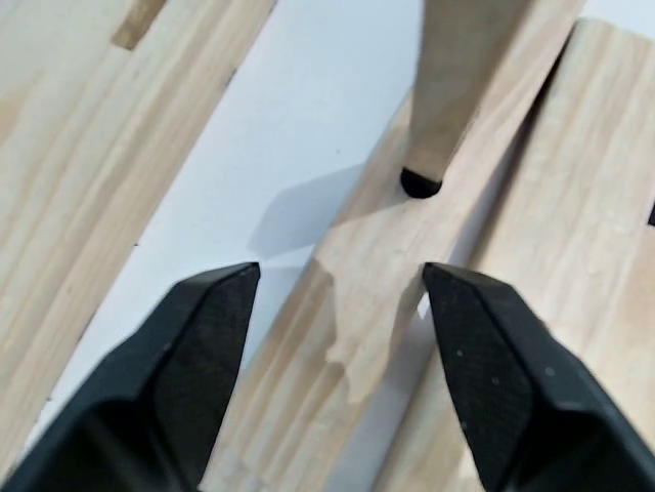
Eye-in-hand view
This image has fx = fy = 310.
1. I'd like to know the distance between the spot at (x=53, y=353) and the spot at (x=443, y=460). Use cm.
About 15.7 cm.
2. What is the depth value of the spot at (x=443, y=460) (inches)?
3.8 in or so.
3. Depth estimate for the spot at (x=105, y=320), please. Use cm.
It's about 13.1 cm away.
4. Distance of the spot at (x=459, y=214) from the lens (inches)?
Its depth is about 4.1 in.
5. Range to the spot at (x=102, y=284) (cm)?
Roughly 13.2 cm from the viewpoint.
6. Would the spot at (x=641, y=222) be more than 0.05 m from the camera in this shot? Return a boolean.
True
